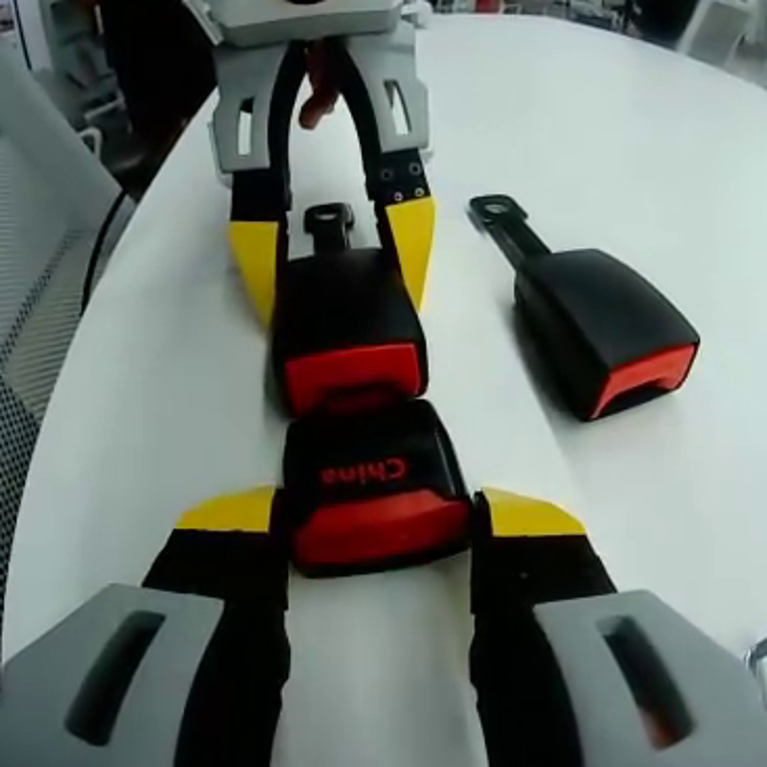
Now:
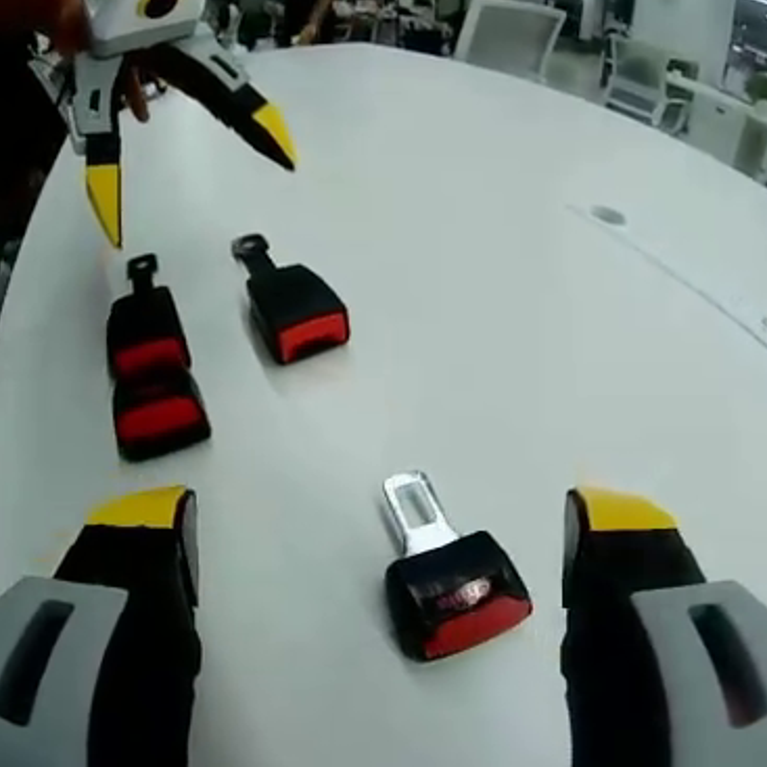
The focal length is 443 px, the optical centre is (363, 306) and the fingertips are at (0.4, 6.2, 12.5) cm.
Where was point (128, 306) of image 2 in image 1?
[304, 269]
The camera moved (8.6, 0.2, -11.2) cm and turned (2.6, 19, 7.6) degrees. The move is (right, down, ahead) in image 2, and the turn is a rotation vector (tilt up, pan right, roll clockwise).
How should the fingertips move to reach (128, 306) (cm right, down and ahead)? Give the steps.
Same point in image 1: (304, 269)
Lens distortion: too large to triangulate
Depth ≈ 27.5 cm
Right of the camera ≈ -16.2 cm
Down from the camera ≈ 0.0 cm
Offset = (right, down, depth) - fingertips = (-16.2, 0.0, 27.5) - (0.4, 6.2, 12.5) = (-16.6, -6.2, 15.0) cm
If I closed now, would that point be between the fingertips? no
